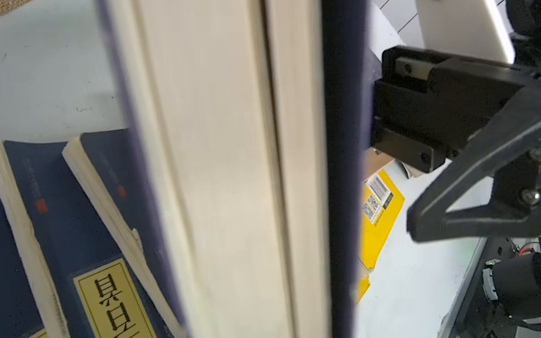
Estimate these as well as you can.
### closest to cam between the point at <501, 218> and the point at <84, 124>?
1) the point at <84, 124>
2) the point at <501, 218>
2

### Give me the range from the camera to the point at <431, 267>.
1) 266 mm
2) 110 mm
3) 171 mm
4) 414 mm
4

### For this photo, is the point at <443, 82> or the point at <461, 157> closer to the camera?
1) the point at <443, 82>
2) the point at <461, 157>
2

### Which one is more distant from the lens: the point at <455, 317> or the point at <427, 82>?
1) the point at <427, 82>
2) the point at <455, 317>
2

